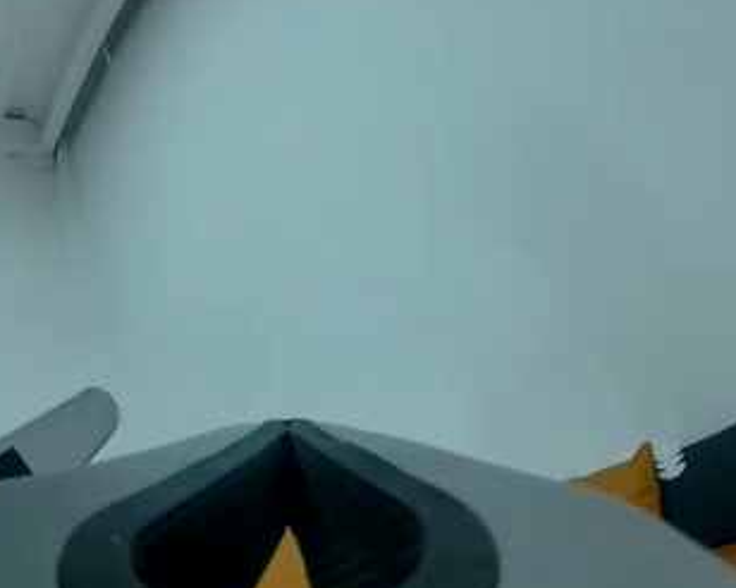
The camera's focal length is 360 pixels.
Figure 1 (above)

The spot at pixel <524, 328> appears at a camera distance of 653 mm.
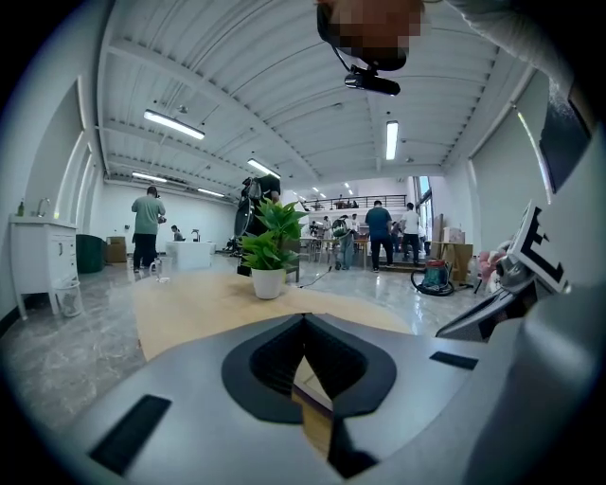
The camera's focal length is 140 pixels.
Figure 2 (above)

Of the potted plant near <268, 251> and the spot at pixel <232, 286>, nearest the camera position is the potted plant near <268, 251>.
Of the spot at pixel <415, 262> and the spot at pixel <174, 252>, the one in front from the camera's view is the spot at pixel <174, 252>.
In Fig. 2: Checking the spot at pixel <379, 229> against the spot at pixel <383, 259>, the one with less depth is the spot at pixel <379, 229>.
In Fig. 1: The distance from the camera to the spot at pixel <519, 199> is 623 mm.
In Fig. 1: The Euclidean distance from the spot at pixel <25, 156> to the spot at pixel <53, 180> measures 247 mm.
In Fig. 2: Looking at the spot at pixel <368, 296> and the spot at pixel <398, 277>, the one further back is the spot at pixel <398, 277>.
